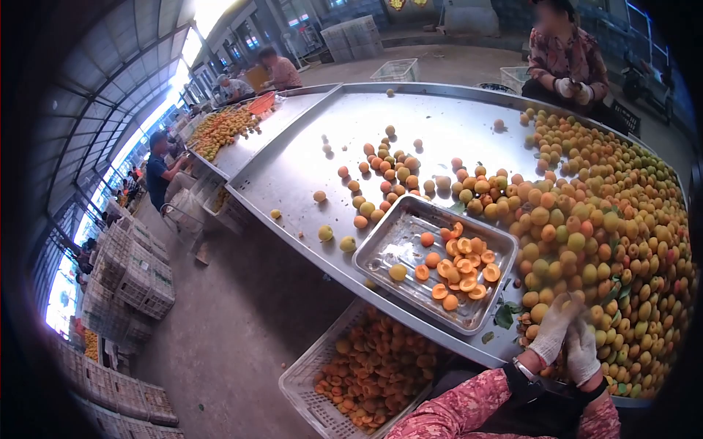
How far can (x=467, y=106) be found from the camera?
852mm

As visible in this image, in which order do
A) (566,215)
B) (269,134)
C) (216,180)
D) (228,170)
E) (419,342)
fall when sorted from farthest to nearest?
(216,180) → (269,134) → (228,170) → (419,342) → (566,215)

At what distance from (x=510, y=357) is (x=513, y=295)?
0.490 feet

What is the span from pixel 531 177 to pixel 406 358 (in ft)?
2.24

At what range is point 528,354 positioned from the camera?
240 millimetres

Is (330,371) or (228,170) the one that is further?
(228,170)

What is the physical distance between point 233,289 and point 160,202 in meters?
1.54

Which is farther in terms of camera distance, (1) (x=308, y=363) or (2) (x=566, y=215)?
(1) (x=308, y=363)

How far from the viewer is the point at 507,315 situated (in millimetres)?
387

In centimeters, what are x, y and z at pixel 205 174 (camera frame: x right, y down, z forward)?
(-158.5, -37.7, 182.0)

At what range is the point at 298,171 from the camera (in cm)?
96.7

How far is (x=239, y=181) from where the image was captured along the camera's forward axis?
1.08m

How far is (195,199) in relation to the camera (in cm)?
159.7

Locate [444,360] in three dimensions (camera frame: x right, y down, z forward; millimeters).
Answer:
(227, 419, 505)

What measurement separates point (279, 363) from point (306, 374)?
342mm

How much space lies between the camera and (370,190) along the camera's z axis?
77.4 centimetres

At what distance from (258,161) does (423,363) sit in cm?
118.9

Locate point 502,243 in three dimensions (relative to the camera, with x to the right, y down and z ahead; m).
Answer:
(0.337, 0.077, 0.472)

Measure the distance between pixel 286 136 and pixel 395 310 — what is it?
1.12 metres

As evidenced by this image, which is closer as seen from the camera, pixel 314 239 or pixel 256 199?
pixel 314 239

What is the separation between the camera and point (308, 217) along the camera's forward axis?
767 millimetres

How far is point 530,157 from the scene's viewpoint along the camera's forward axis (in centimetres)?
61.4

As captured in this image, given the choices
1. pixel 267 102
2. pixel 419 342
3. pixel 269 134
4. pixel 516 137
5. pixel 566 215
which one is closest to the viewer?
pixel 566 215
